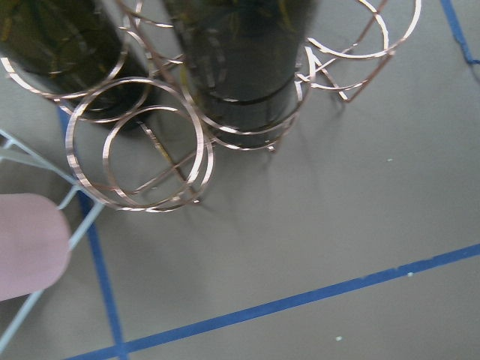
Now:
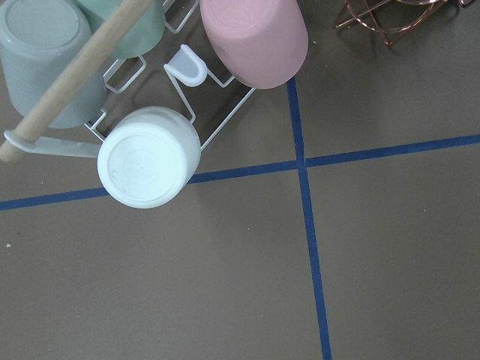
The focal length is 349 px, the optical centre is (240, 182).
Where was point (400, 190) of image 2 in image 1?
out of view
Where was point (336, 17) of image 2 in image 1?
[138, 179]
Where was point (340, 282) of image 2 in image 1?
out of view
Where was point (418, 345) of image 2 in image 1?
out of view
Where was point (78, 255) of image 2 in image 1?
out of view
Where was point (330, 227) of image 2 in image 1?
out of view
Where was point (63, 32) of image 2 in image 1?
out of view
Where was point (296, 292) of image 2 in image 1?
out of view
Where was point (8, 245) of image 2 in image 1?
out of view
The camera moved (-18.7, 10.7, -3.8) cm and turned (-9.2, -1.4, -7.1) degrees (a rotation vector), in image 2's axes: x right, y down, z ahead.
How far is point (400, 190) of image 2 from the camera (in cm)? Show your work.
In image 1: out of view, so can't triangulate
Estimated depth ~ 37.8 cm
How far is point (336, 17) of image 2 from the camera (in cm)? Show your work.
In image 1: (138, 179)
Lens distortion: small
Corrected for the turn = (138, 179) rotated by (9.2, 1.4, 7.1) degrees = (150, 110)
Shift in x = 150 - 336 = -186 px
Pixels from centre = 150 - 240 = -90 px
Depth = (focal length * move right - pixels from centre * move ahead) / shift = (349 * (-18.7) - (-90) * (-3.8)) / (-186) = (-6526.3 - 342) / (-186) = -6868.3 / (-186) = 36.9 cm
